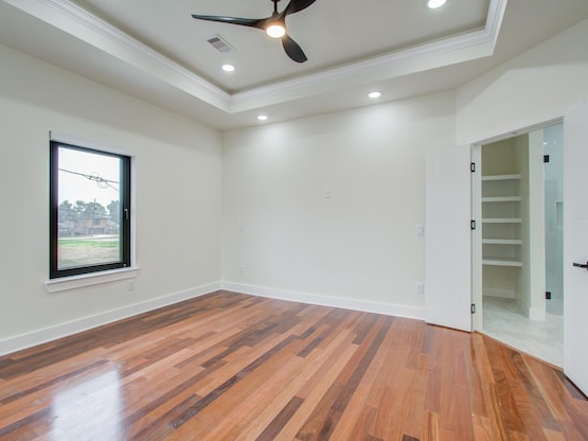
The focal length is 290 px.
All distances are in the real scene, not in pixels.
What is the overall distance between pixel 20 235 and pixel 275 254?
3075 millimetres

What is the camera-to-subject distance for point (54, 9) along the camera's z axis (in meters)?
2.37

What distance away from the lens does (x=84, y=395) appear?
2.06 metres

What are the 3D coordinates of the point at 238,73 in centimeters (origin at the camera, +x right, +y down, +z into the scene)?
(-70, -187, 371)

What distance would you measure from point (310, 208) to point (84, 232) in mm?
2920

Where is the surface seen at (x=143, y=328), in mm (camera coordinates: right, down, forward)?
(-1739, 1243, 3349)

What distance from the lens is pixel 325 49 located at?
3.18 m

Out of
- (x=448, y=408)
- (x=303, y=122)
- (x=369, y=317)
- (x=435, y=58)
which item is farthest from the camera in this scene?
(x=303, y=122)

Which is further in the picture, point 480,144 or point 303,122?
point 303,122

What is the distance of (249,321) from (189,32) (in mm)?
3225

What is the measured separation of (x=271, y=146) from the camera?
4.75m

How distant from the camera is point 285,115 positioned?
4.38 meters

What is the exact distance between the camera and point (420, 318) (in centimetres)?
365

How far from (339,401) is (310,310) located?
205 centimetres

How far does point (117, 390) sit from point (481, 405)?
2.58 metres

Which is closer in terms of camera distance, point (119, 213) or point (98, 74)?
point (98, 74)

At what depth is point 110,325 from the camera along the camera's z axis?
11.2ft

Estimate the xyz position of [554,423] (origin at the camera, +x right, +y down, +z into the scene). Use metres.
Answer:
(1.61, 1.26, 1.82)

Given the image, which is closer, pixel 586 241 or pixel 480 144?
pixel 586 241

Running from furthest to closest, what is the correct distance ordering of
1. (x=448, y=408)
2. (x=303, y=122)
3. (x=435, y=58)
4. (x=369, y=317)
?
(x=303, y=122)
(x=369, y=317)
(x=435, y=58)
(x=448, y=408)

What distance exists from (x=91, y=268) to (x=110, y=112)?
1.89m

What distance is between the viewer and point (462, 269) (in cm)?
329

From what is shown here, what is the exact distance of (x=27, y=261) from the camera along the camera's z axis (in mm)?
2835
